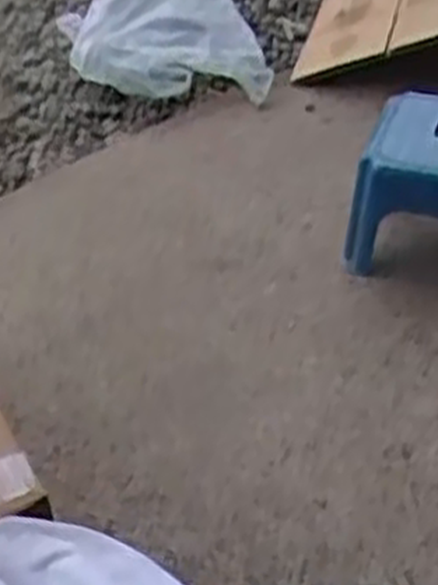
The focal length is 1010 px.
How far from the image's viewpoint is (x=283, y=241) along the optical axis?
5.153ft

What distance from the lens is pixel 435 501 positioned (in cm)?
121.3

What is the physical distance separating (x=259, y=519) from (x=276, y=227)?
54.6cm

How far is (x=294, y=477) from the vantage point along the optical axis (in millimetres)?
1224

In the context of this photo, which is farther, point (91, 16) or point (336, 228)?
point (91, 16)

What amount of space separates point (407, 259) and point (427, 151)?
0.17 m

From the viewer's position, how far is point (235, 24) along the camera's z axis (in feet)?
6.05

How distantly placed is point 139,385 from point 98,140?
0.61m

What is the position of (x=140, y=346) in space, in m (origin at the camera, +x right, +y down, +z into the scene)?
(-0.113, 0.078, 1.449)

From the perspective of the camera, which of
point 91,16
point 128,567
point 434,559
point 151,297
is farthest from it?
point 91,16

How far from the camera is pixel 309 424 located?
133.3cm

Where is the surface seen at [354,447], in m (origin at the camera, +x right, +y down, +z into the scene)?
(0.172, 0.196, 1.275)

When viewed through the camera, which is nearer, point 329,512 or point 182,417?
point 329,512

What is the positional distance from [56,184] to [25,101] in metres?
0.31

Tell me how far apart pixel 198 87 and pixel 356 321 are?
1.975 feet

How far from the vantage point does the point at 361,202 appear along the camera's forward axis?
1.44 m

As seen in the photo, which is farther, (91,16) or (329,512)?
(91,16)

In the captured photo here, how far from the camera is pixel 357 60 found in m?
1.80

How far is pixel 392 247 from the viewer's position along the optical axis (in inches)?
58.43

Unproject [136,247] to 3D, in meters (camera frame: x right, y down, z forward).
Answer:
(-0.131, -0.070, 1.612)

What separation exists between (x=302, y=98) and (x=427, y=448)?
763 millimetres

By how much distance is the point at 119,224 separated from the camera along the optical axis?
1.62 meters

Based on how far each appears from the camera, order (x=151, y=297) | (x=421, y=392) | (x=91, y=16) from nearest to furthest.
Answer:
(x=421, y=392)
(x=151, y=297)
(x=91, y=16)
